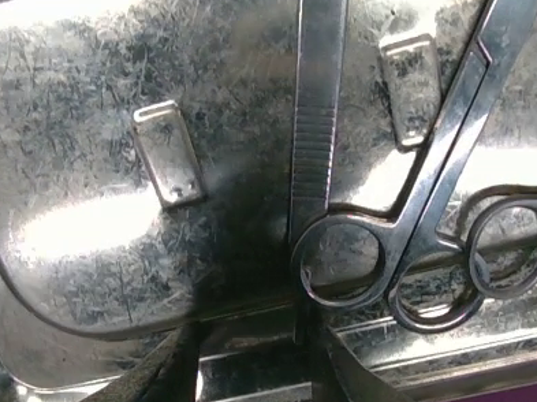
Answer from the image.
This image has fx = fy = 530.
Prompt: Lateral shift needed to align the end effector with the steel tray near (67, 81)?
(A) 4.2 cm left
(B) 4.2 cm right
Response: (A) 4.2 cm left

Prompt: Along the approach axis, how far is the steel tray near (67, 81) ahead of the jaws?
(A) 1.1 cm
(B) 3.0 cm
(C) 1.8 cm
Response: (B) 3.0 cm

